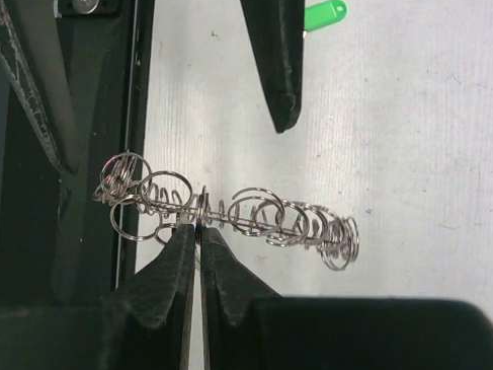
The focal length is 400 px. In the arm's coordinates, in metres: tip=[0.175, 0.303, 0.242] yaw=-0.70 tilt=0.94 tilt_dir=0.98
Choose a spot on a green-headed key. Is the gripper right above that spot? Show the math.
Green-headed key: pixel (324, 13)
Going straight down, the gripper lands at: (240, 220)
Error right in the image ≈ 0.082 m
Error up in the image ≈ 0.197 m
Image right, in the arm's axes = (cos(yaw), sin(yaw)) = (cos(-0.70), sin(-0.70)) = (0.765, -0.644)
Image up, in the arm's axes = (-sin(yaw), cos(yaw)) = (0.644, 0.765)
Move = error right × image right + error up × image up = 0.082 × (0.765, -0.644) + 0.197 × (0.644, 0.765) = (0.190, 0.098) m
Goal = tip + move = (0.175, 0.303) + (0.190, 0.098) = (0.365, 0.401) m
Length of the move = √(0.190² + 0.098²) = 0.214 m
Lined up (within 0.02 m)? 0.214 ≥ 0.02, so no
